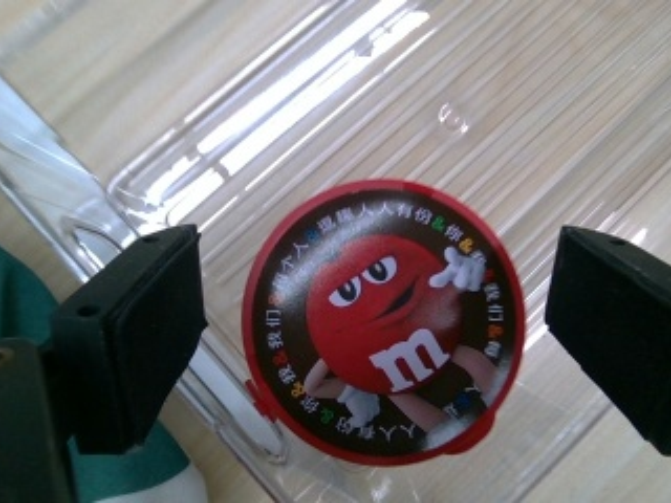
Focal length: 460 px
Q: Does the surface at (15, 313) or the surface at (219, 336) sit farther from the camera?
A: the surface at (15, 313) B: the surface at (219, 336)
A: B
Q: Where along the depth axis is the surface at (628, 166), counting from the camera?
A: 7.5 inches B: 4.4 inches
A: A
Q: In terms of distance to the camera, which is greater: the surface at (120, 474) or the surface at (634, 156)?
A: the surface at (634, 156) B: the surface at (120, 474)
A: A
Q: depth of the surface at (546, 244)
A: 3.9 inches B: 7.3 inches C: 13.8 inches
A: B
Q: how far between the surface at (219, 336) and the surface at (15, 313)
A: 2.6 inches B: 1.8 inches C: 0.8 inches D: 1.2 inches
A: A
Q: The surface at (604, 179) is how far from the camera?
A: 4.1 inches B: 2.3 inches C: 7.5 inches D: 1.3 inches
A: C
